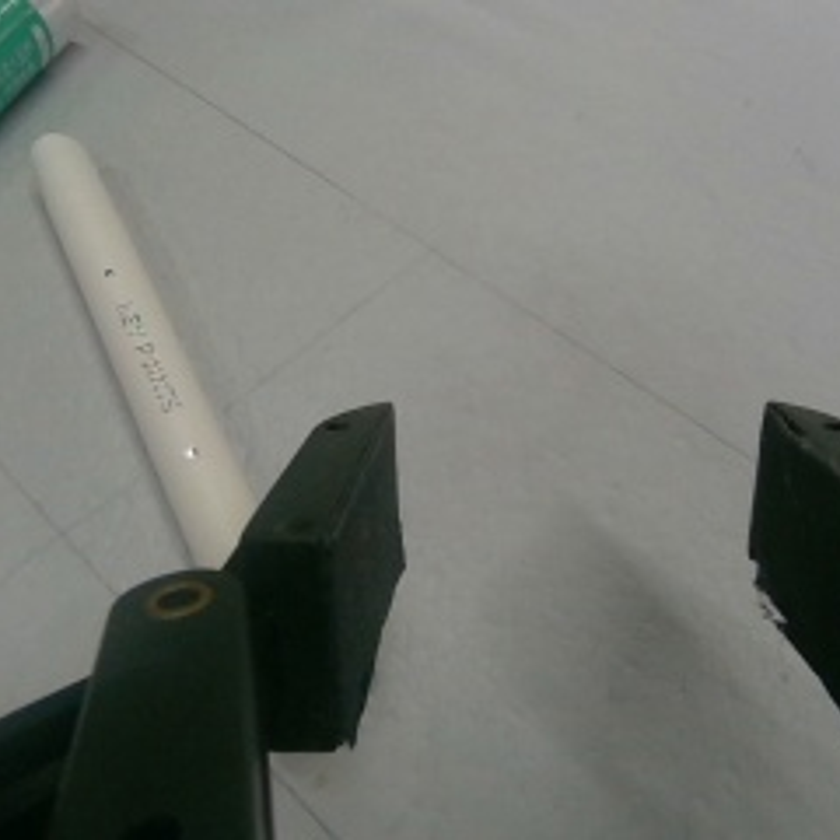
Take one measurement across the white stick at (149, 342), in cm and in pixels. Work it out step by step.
Physical span ≈ 1.2 cm
Edge pixels: (111, 359), (172, 333)
Apparent span = √((172 − 111)² + (359 − 333)²) = 66 px
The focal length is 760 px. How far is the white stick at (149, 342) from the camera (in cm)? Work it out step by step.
Depth = focal length × physical span ÷ apparent span = 760 × 1.2 ÷ 66 = 13.8 cm
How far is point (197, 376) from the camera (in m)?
0.140
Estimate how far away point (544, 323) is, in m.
0.160
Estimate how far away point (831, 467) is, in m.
0.079
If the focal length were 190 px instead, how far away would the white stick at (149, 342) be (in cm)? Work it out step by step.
Depth = focal length × physical span ÷ apparent span = 190 × 1.2 ÷ 66 = 3.5 cm
